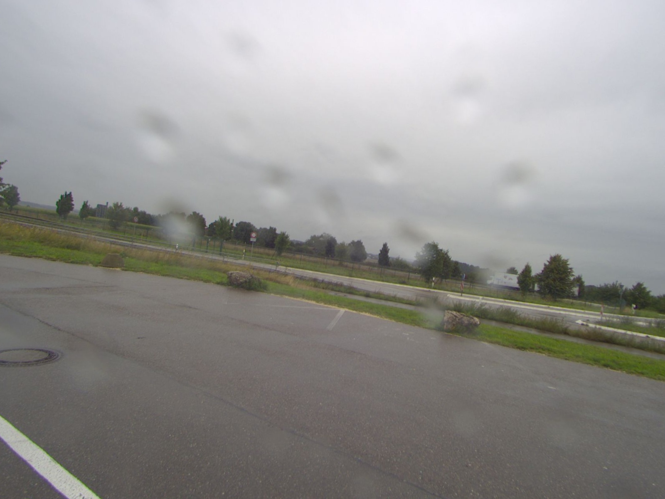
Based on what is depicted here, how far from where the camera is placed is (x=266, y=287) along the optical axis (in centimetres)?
1304

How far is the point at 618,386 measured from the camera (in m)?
6.40

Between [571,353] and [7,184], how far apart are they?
68323 millimetres

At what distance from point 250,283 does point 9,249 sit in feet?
27.7

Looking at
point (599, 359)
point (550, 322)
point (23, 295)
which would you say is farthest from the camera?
point (550, 322)

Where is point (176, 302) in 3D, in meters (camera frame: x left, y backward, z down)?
(3.43, -9.07, 1.13)

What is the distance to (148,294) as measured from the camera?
964cm

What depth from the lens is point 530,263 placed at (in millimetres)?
61990

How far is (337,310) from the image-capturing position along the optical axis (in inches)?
423

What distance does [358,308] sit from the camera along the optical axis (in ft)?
37.9

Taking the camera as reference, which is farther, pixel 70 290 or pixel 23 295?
pixel 70 290

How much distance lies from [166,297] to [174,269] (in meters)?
5.54

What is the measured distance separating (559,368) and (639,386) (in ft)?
3.85

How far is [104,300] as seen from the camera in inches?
321

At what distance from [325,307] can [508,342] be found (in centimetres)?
455

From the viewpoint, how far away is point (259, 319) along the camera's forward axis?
27.0 ft

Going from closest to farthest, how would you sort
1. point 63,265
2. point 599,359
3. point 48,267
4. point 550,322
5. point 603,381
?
1. point 603,381
2. point 599,359
3. point 48,267
4. point 63,265
5. point 550,322

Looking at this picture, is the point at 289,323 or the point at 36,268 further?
the point at 36,268

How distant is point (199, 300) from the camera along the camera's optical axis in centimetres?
965

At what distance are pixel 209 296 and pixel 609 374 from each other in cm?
878

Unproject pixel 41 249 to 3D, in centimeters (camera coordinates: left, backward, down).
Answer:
(1020, -1465, 1)

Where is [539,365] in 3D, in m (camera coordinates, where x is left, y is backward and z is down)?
(-3.69, -7.17, 1.99)

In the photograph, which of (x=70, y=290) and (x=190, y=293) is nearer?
(x=70, y=290)
